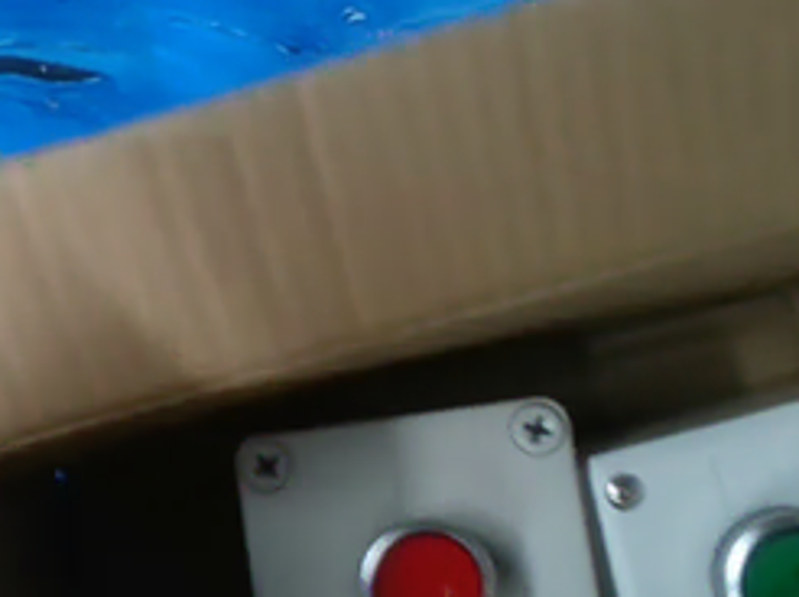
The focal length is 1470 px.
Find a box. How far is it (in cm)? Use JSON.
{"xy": [634, 202], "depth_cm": 25.9}
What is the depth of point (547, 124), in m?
0.250
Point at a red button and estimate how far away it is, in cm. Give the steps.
Position in the image: (427, 585)
Opposite edges: (371, 590), (485, 590)
Size in the image = 485 - 371 = 114 px
Real size ≈ 2.4 cm
Distance = focal length * real size / size in the image = 1470 * 2.4 / 114 = 30.9 cm
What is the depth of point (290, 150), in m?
0.248
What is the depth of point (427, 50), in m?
0.240
